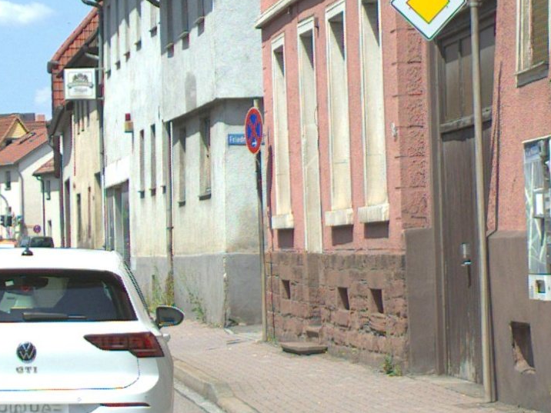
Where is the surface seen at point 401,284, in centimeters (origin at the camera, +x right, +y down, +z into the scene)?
(122, 75, 2565)

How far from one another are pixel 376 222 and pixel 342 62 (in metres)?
2.58

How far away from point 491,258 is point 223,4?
1800cm

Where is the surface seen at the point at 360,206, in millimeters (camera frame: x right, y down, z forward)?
(905, 0, 28199)

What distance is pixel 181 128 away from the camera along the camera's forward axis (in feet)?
159

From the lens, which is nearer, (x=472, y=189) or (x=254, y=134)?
(x=472, y=189)

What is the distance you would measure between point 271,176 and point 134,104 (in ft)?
67.1

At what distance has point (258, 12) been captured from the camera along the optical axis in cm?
3835

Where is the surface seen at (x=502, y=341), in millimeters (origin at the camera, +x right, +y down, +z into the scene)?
(1953, 1149, 22618)

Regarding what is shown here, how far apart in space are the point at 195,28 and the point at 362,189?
53.6 ft

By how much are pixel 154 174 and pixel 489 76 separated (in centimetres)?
3171

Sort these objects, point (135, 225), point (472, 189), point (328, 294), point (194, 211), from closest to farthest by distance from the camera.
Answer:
point (472, 189), point (328, 294), point (194, 211), point (135, 225)

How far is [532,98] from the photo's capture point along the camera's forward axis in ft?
64.5

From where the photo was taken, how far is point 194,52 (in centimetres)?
4397

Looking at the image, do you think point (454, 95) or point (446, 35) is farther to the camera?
point (454, 95)

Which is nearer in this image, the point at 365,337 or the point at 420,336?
the point at 420,336

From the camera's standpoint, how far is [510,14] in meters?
21.6

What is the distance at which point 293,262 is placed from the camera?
33.4 m

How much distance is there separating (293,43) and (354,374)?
8.46 meters

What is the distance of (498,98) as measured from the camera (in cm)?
1964

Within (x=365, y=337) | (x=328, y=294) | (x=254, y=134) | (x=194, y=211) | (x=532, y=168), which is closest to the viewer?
(x=532, y=168)

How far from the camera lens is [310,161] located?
32482 mm

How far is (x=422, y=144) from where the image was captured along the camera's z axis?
2438cm
